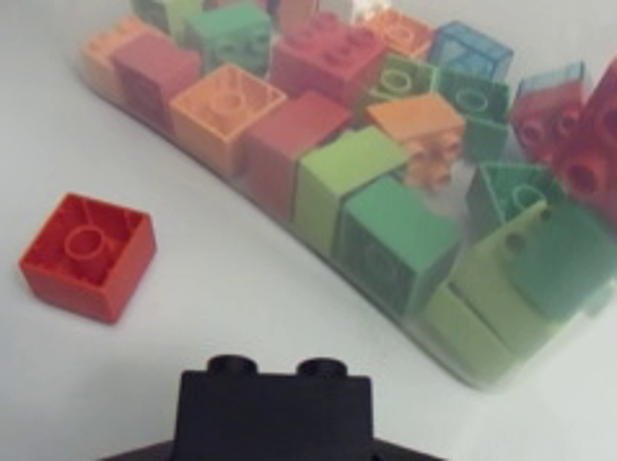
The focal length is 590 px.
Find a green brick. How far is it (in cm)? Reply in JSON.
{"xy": [397, 236], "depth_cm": 15.5}
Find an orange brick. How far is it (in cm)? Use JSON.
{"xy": [219, 107], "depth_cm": 18.1}
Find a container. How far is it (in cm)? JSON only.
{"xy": [478, 55], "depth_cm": 9.6}
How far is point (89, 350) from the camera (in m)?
0.177
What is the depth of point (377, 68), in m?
0.118
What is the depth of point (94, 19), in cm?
20.1
